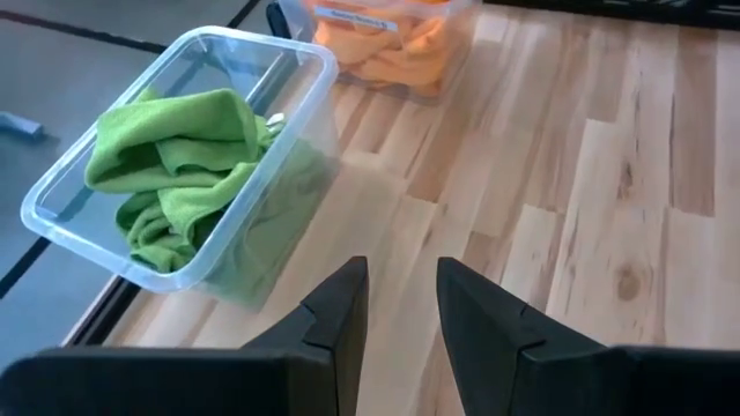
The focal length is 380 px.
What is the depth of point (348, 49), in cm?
48.0
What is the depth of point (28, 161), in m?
1.815
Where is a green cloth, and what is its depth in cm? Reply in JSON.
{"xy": [180, 145], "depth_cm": 32.0}
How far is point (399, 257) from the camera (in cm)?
39.8
